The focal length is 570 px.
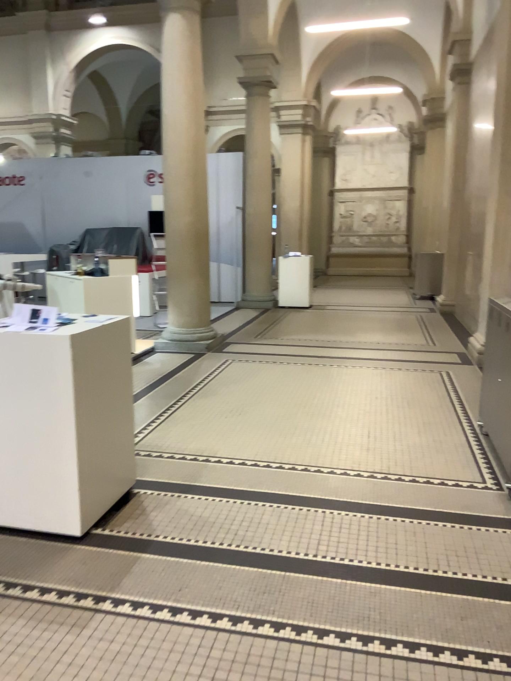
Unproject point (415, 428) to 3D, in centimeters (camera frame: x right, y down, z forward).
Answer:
(118, 70, 415)

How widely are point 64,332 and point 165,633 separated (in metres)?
1.32

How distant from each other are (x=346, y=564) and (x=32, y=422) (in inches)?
62.0

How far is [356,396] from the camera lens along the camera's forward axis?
4.89 m

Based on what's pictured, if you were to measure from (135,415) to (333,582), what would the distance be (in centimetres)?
240

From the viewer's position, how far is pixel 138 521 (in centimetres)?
282

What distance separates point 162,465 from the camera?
11.5ft

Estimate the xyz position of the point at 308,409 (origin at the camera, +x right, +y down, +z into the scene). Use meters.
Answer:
(0.44, 0.62, 4.57)

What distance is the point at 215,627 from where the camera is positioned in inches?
81.7

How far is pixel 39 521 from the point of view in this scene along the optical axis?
2.76 m

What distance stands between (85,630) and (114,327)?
53.2 inches

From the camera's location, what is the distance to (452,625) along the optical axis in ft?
6.85

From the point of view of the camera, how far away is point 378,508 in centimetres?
299

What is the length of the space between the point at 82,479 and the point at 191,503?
0.65 metres

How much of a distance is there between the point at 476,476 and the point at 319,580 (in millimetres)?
1446

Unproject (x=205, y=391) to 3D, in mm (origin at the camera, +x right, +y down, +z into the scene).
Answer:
(-437, 513, 4996)

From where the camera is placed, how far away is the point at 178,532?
2732 mm

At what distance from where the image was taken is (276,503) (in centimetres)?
305
